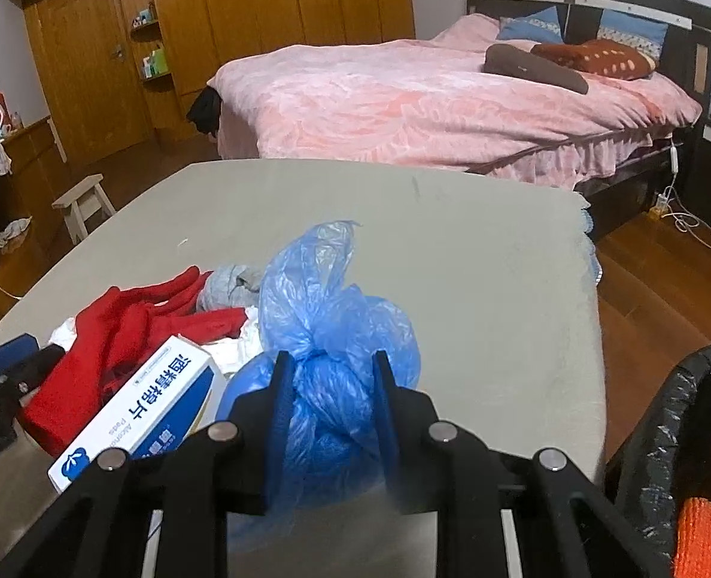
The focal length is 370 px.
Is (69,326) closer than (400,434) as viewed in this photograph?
No

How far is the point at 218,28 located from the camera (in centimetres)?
221.6

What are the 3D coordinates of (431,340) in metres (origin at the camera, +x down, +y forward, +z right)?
(0.032, 0.226, 0.048)

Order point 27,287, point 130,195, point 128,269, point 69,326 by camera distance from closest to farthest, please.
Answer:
point 69,326
point 128,269
point 27,287
point 130,195

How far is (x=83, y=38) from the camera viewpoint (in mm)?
2023

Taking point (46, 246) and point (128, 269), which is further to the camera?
point (46, 246)

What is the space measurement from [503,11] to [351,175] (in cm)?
252.9

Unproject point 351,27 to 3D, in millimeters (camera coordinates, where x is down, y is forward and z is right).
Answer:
(-2313, 2666, 2)

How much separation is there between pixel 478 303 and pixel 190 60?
3.066m

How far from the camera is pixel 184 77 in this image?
2.350 meters

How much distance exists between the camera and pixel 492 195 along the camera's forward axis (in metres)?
0.357

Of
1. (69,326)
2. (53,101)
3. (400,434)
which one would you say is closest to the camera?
(400,434)

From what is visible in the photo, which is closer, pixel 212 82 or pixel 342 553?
pixel 342 553

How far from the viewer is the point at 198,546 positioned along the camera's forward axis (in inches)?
1.77

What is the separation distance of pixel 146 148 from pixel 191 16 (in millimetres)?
1250

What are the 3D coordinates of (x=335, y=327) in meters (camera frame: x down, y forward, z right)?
(0.013, 0.125, -0.007)

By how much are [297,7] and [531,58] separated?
2483mm

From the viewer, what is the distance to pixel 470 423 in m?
0.180

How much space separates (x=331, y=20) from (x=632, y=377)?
3263 millimetres

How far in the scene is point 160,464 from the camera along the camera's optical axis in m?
0.070

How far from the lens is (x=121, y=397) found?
14.3cm

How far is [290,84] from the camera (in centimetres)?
69.1

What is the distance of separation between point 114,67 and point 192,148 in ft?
4.494
